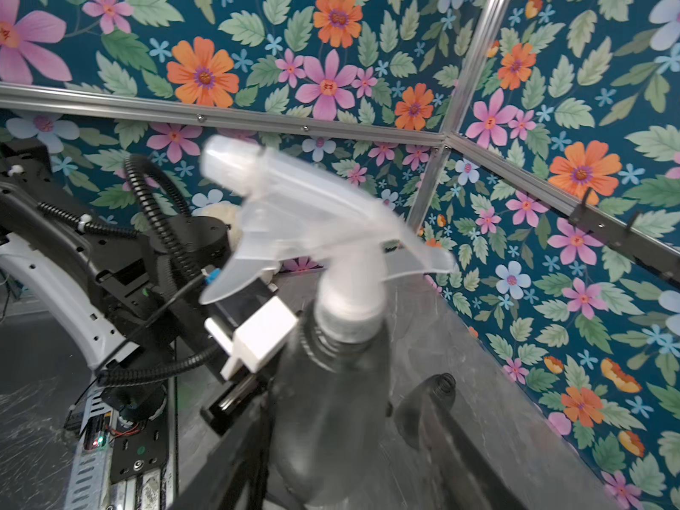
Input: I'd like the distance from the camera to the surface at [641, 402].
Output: 52 cm
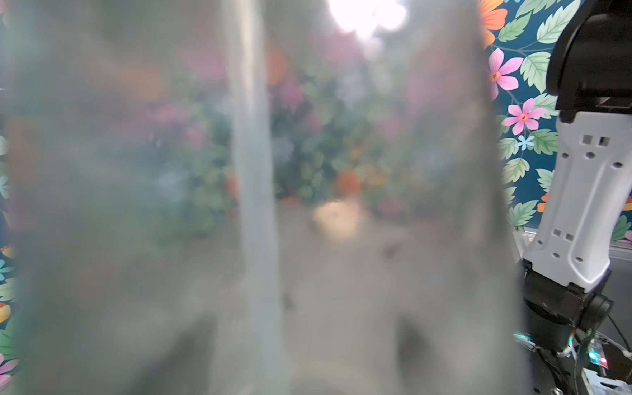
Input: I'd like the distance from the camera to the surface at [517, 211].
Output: 61 cm
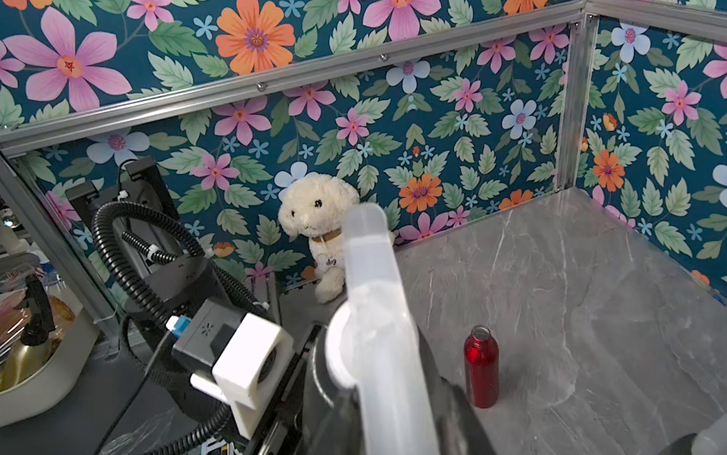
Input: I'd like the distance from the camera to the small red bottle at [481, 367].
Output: 53 cm
